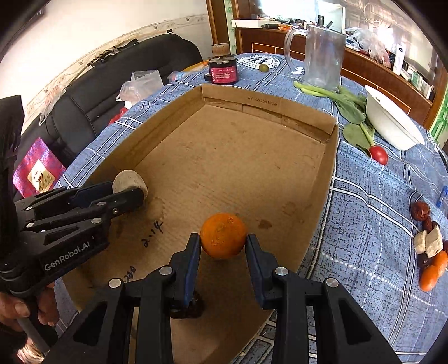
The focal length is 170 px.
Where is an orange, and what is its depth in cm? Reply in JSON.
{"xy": [223, 231], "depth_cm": 11.1}
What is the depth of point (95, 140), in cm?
24.8
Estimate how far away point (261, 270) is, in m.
0.079
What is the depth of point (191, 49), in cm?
88.0
